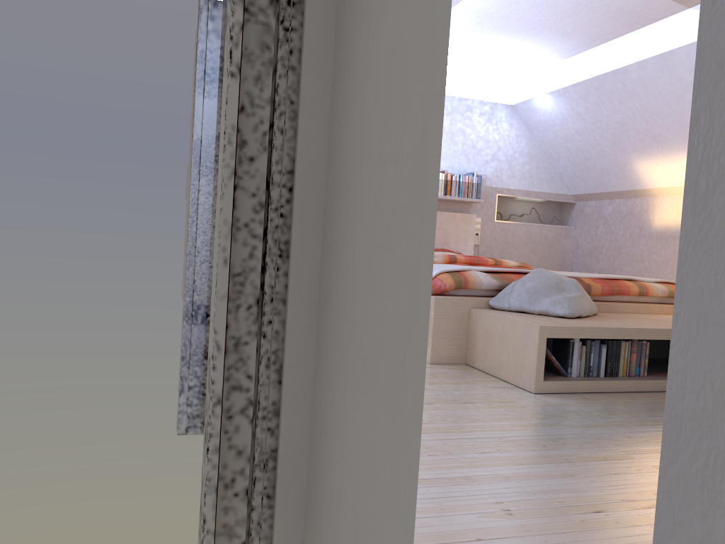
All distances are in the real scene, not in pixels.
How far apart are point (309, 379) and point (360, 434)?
26 cm

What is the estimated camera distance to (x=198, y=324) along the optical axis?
6.27ft

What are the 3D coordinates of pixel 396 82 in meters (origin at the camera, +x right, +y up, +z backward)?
(0.04, 0.23, -0.76)

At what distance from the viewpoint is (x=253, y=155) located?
104cm

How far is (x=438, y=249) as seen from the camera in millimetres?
6422

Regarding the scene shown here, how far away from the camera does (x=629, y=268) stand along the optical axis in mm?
6275

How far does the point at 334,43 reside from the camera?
1045 mm

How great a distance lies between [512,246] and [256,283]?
6.13m

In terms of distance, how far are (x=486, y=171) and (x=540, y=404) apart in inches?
176

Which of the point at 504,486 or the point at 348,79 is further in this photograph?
the point at 504,486

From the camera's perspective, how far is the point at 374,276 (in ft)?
2.64

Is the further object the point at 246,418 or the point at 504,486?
the point at 504,486

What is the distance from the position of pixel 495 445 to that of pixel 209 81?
1435 mm

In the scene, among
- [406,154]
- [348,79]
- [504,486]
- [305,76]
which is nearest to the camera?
[406,154]

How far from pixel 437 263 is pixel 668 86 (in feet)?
7.51

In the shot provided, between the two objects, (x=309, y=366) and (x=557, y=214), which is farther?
(x=557, y=214)

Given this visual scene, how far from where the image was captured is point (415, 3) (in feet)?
2.35

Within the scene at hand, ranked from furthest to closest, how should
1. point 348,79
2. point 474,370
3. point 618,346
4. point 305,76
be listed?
point 474,370 → point 618,346 → point 305,76 → point 348,79

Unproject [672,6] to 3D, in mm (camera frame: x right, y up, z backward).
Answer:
(2144, 1831, -4336)

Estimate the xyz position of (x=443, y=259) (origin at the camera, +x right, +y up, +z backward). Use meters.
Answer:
(0.70, 0.11, -5.40)

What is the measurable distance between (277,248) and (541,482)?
1.09 meters

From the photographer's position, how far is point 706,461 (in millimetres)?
732

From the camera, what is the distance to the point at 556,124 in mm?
6412
